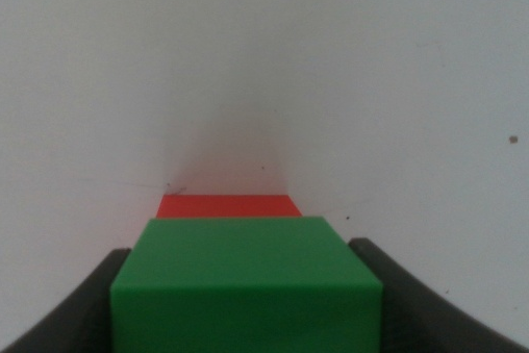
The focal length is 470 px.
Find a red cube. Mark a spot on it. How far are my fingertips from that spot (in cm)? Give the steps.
Where the fingertips would meet: at (249, 281), depth ≈ 11.9 cm
Red cube: at (228, 204), depth ≈ 16.2 cm
Forward = object depth - fingertip depth = 16.2 - 11.9 = 4.3 cm
Right of the fingertips ≈ -0.6 cm
Down from the fingertips ≈ -1.6 cm
Straight-line distance = √(forward² + right² + down²) = √(4.3² + (-0.6)² + (-1.6)²) = 4.6 cm
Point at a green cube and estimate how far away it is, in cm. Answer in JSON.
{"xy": [246, 284], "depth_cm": 9.5}
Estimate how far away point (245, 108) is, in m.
0.16
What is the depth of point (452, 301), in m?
0.18
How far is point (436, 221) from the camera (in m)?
0.18
